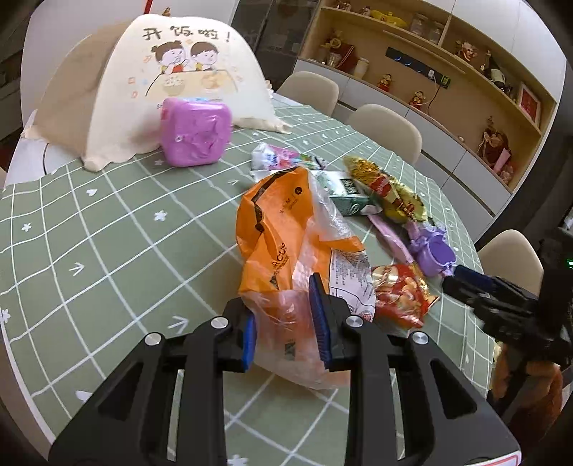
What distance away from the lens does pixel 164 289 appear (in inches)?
5.74

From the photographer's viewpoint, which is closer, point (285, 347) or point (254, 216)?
point (285, 347)

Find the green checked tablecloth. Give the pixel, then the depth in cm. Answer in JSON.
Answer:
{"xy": [107, 251], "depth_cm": 14.5}

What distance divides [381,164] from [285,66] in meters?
1.33

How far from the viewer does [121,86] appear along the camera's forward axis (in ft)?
0.66

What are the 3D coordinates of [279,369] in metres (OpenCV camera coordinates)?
(-0.003, 0.080, 0.106)

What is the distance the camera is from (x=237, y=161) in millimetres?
297

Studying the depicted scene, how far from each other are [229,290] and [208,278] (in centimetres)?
2.0

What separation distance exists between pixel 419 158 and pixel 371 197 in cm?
111.6

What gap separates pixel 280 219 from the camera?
0.13 meters

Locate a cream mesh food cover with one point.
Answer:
(179, 72)

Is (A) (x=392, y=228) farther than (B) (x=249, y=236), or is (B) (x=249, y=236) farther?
(A) (x=392, y=228)

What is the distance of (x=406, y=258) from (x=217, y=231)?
8.76 inches

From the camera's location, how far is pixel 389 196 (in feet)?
0.89

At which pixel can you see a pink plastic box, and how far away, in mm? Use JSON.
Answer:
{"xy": [195, 133], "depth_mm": 222}

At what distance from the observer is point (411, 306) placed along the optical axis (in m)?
0.18

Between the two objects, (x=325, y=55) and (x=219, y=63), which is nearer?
(x=219, y=63)

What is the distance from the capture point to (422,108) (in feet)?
3.60

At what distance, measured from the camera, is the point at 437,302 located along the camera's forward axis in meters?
0.22

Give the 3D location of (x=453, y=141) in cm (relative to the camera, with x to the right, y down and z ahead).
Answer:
(96.8, -50.1, 90.8)
